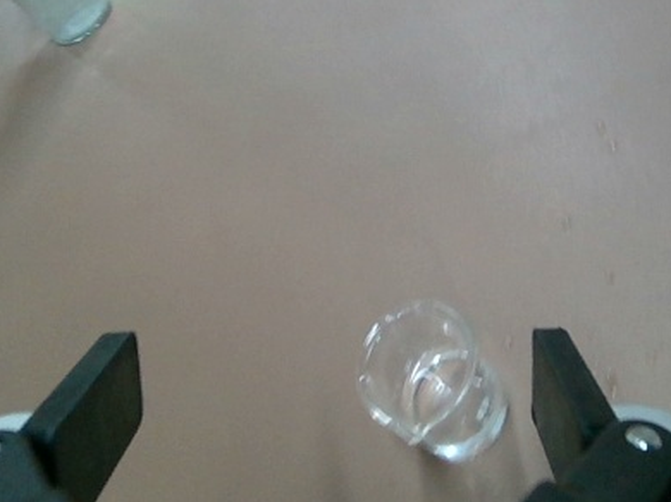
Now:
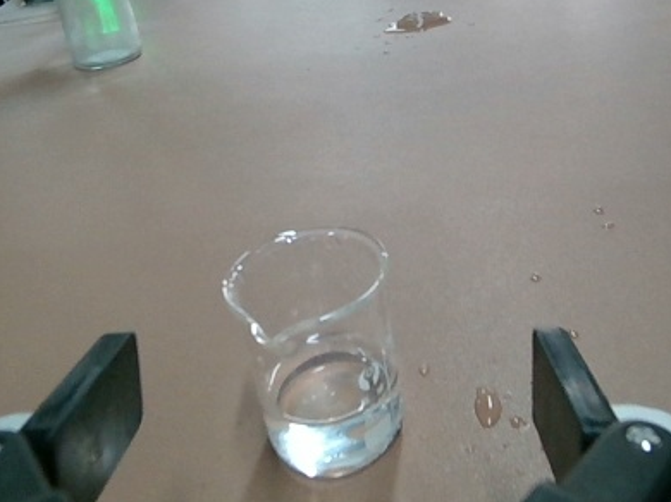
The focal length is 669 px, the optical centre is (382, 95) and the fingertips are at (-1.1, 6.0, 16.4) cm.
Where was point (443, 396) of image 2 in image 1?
[527, 364]
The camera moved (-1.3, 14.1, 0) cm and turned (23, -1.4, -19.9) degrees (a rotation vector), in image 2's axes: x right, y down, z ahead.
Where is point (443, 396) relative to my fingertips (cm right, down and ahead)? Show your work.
Match in image 1: (527, 364)
Lens distortion: small
Corrected for the turn = (527, 364) rotated by (-23, 1.4, 19.9) degrees = (403, 814)
Disparity in y = 814 - 396 = 418 px
Pixels from centre = 814 - 95 = 719 px
Depth = (focal length * move down - pixels from centre * move ahead) / disparity = (669 * 14.1 - 719 * 0) / 418 = (9432.9 - 0) / 418 = 9432.9 / 418 = 22.6 cm
Right of the camera = (x - centre x) * depth / focal length = (443 - 382) * 22.6 / 669 = 2.1 cm
Down from the camera = (y - centre y) * depth / focal length = (396 - 95) * 22.6 / 669 = 10.2 cm
From the fingertips = (right, down, depth) - fingertips = (2.1, 10.2, 22.6) - (-1.1, 6.0, 16.4) = (3.2, 4.2, 6.2) cm
Between the fingers? no
